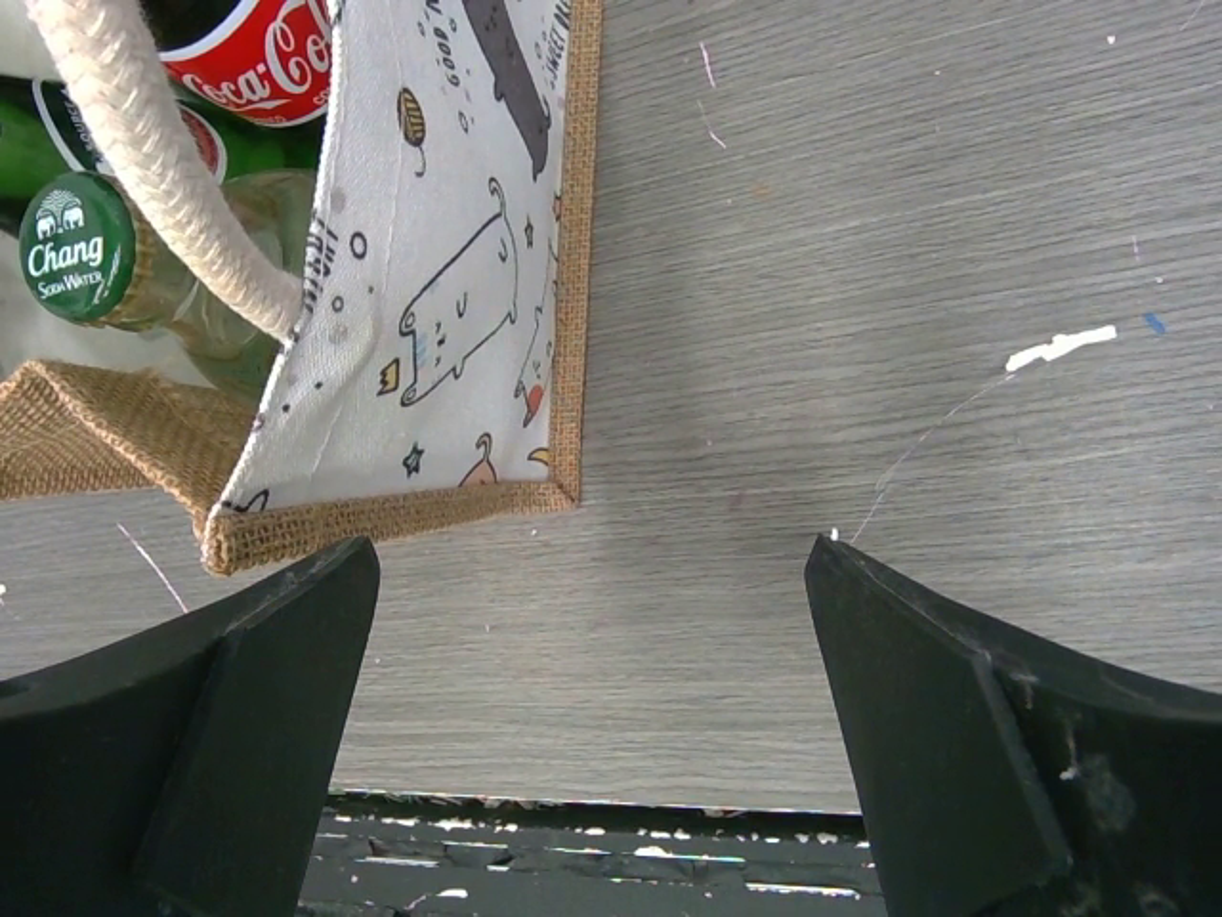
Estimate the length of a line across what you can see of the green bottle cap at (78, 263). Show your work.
True size ≈ 2.6 cm
Edge pixels: (78, 172), (78, 321)
Size in the image = 321 − 172 = 149 px
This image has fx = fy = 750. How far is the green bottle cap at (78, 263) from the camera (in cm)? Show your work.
Distance = focal length × true size / size in the image = 750 × 2.6 / 149 = 13.1 cm
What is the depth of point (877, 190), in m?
0.248
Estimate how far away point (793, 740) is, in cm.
26.5
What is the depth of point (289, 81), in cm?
16.9
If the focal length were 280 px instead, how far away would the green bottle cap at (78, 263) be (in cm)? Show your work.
Distance = focal length × true size / size in the image = 280 × 2.6 / 149 = 4.9 cm
